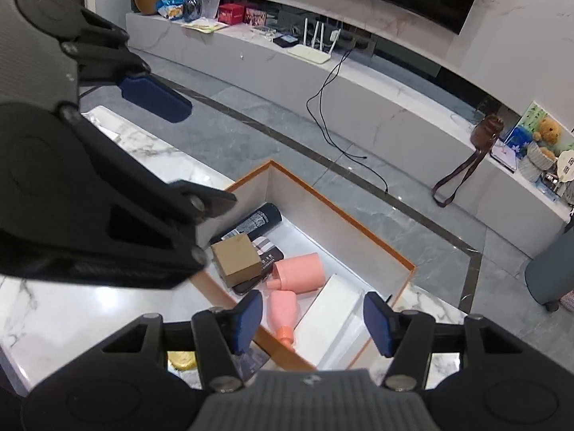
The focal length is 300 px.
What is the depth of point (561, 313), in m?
1.063
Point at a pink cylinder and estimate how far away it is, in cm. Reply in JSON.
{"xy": [302, 273], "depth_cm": 44.1}
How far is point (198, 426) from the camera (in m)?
0.041
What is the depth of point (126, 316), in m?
0.384
